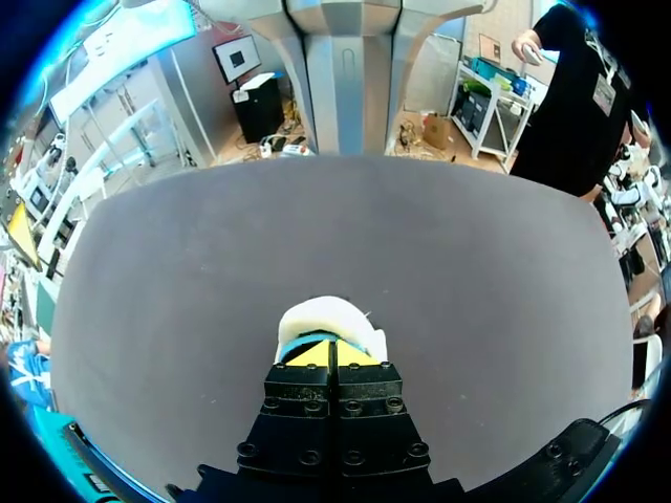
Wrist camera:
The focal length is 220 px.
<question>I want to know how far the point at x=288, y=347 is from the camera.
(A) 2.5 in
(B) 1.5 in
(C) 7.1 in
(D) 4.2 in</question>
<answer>(D) 4.2 in</answer>
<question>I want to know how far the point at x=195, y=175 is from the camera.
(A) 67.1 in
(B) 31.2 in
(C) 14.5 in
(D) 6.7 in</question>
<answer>(C) 14.5 in</answer>
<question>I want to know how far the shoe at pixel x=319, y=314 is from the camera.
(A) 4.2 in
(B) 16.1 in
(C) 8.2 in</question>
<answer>(A) 4.2 in</answer>
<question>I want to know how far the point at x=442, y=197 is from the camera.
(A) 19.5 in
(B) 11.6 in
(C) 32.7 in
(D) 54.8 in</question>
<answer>(B) 11.6 in</answer>
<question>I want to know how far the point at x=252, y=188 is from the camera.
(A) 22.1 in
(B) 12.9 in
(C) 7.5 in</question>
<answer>(B) 12.9 in</answer>
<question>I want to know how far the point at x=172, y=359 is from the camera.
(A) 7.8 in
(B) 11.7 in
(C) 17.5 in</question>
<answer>(A) 7.8 in</answer>
